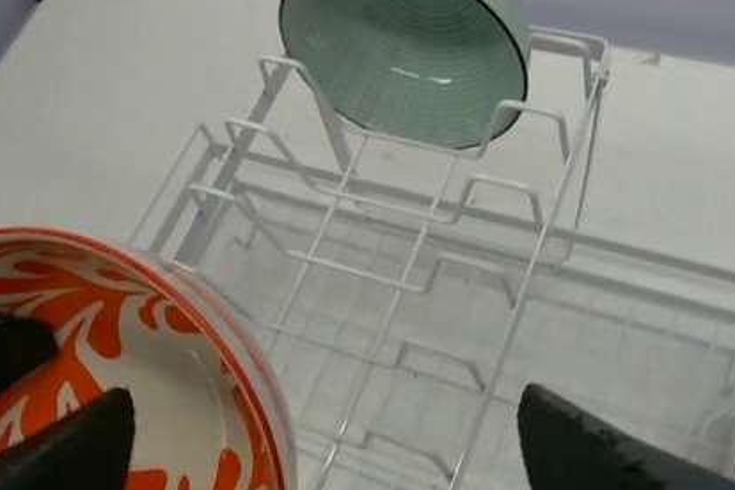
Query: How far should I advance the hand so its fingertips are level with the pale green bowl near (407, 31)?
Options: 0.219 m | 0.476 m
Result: 0.219 m
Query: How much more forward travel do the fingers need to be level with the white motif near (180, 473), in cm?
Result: 0.9 cm
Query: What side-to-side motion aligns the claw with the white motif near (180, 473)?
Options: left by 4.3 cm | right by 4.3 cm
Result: left by 4.3 cm
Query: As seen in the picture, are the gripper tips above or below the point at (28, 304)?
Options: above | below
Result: below
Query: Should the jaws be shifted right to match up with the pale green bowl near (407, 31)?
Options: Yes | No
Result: Yes
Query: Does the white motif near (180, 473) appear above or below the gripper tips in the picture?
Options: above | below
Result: below
